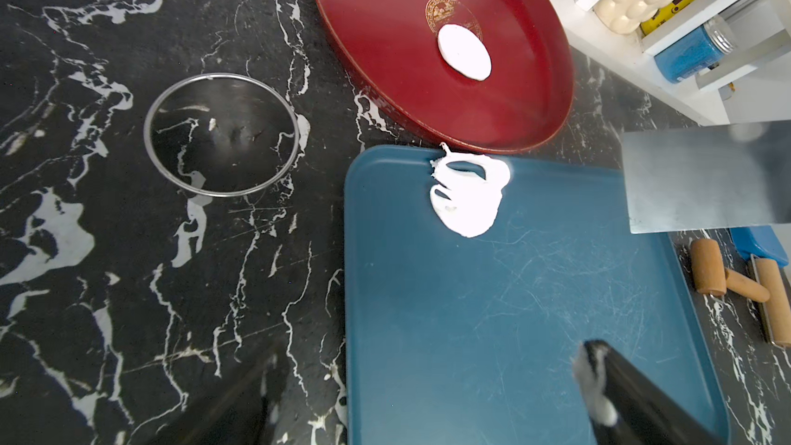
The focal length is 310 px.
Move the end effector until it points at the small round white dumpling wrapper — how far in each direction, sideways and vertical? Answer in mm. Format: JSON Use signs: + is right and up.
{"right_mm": 27, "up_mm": 55}
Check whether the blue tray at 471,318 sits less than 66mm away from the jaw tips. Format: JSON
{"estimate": false}
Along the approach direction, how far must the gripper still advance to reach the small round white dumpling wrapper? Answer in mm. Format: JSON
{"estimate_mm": 285}
